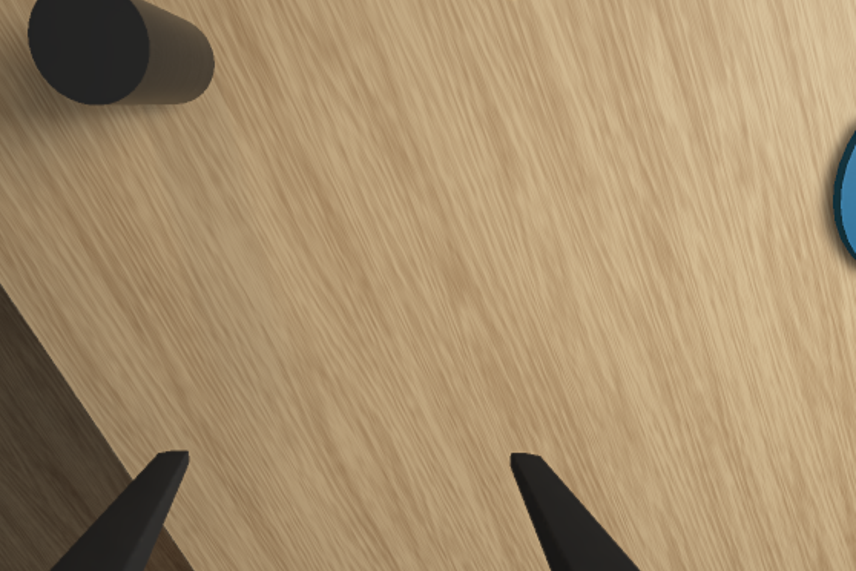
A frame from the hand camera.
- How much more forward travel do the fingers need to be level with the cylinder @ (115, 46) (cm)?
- The cylinder @ (115, 46): 3 cm.
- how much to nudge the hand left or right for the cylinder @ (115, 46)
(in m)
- 0.06 m to the left, approximately.
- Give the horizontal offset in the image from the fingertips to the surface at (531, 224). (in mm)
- That's 75 mm to the right.
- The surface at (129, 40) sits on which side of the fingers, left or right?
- It's left for the surface at (129, 40).
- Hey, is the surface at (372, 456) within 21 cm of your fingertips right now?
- Yes.
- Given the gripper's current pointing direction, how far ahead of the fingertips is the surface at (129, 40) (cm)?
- Around 3 cm to go.
